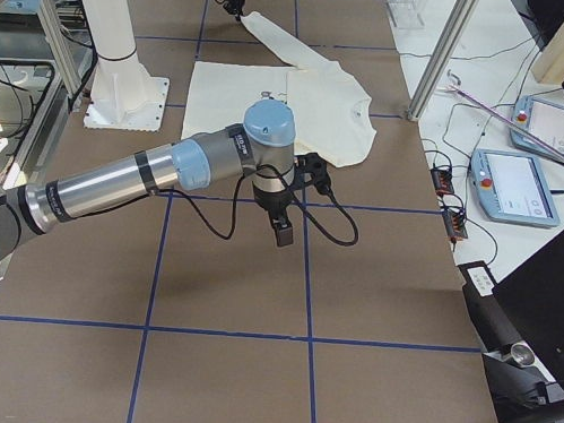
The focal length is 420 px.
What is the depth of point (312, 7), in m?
1.865
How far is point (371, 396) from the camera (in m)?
0.931
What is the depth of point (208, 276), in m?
1.099
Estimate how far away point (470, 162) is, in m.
1.452
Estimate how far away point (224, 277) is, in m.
1.098
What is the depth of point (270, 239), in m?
1.166
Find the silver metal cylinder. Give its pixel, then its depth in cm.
(520, 353), 106.2 cm
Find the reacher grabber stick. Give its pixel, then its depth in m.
(493, 111), 1.596 m
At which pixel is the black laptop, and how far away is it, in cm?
(547, 296), 86.1 cm
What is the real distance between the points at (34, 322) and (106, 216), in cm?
34.3
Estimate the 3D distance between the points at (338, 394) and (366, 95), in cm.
103.9
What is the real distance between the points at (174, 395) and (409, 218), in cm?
80.0
